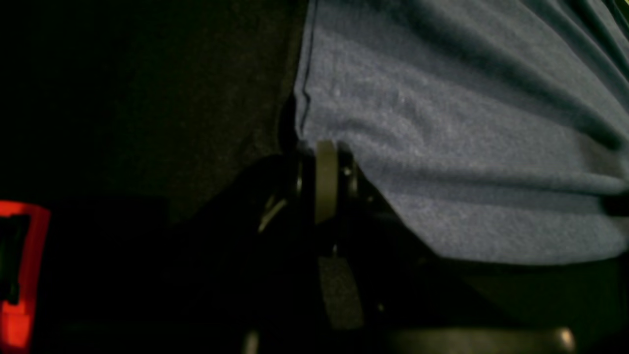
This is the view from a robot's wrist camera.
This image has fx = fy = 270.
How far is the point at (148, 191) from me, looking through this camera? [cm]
Looks like 11.2 cm.
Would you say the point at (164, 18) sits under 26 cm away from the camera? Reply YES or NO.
YES
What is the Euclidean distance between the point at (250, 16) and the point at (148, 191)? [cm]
That's roughly 10.8 cm.
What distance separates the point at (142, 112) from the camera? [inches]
Somewhere near 4.7 in.
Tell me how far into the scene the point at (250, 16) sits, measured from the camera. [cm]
The point at (250, 16) sits about 14.9 cm away.
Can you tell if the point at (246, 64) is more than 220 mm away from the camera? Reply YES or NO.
NO
